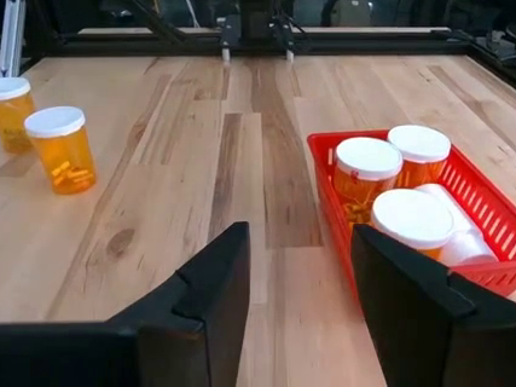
which direction does the pill bottle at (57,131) need to be dragged to reach the white cap at (367,156), right or left?
1. left
2. right

2. right

Quick check: is the white cap at (367,156) narrow enough for fingers that open to 100 millimetres?
1. No
2. Yes

2. Yes

